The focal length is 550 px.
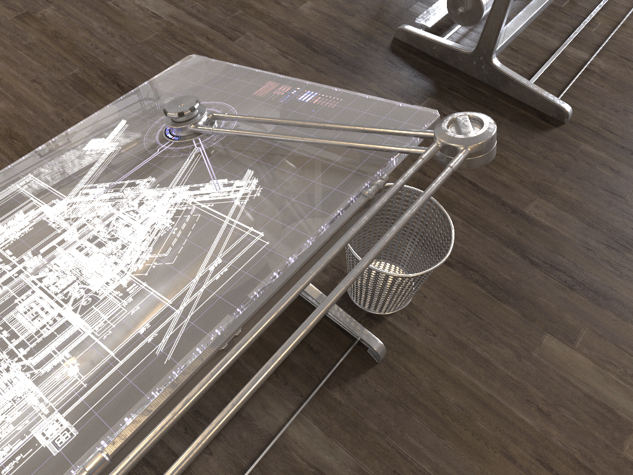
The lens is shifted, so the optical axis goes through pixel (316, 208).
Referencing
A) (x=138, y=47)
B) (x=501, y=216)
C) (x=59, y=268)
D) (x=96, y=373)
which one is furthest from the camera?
(x=138, y=47)

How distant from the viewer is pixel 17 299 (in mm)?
1035

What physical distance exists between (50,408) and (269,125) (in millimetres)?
765

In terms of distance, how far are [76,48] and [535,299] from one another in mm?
2398

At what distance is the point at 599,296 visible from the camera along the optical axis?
6.61 ft

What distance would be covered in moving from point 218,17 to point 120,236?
2124 mm

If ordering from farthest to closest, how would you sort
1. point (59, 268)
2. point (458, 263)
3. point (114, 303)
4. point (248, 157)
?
point (458, 263), point (248, 157), point (59, 268), point (114, 303)

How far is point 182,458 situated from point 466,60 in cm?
247

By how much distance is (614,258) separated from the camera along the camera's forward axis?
2.12 meters

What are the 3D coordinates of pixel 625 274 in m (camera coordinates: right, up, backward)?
(1.17, -0.25, -2.08)

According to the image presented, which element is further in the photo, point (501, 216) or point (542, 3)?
point (542, 3)

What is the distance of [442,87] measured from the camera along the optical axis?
2.69 m

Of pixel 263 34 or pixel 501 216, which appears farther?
pixel 263 34

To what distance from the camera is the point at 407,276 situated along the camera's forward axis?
159 cm

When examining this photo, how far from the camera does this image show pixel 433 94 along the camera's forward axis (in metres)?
2.65

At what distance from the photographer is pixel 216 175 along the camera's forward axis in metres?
1.21

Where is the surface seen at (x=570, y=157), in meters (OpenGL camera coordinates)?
(1.13, 0.23, -2.44)

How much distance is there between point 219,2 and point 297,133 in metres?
2.05

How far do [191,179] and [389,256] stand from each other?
3.42ft

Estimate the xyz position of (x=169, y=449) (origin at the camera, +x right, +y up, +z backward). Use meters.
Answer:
(-0.44, -0.71, -1.62)

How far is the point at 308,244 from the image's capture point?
3.27ft

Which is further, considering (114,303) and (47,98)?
(47,98)

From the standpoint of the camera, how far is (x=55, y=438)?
793 mm
